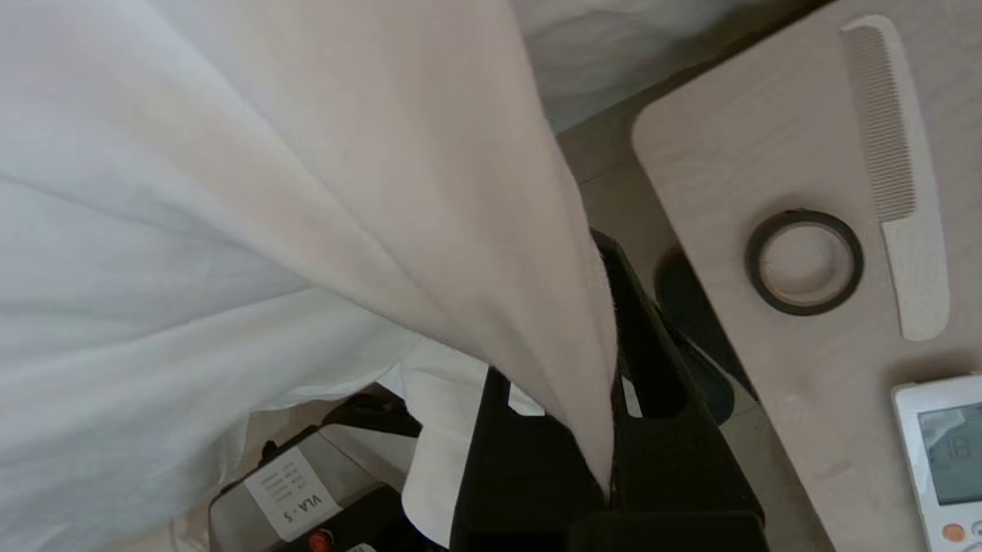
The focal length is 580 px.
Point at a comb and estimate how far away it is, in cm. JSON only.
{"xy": [895, 178], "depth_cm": 31.2}
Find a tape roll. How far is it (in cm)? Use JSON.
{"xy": [803, 261], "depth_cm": 32.5}
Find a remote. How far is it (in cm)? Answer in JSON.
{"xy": [970, 466], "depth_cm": 33.2}
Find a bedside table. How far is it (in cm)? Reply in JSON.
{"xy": [757, 125], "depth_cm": 31.8}
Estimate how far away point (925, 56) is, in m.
0.30
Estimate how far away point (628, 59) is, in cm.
36.1
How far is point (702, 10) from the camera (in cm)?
33.1
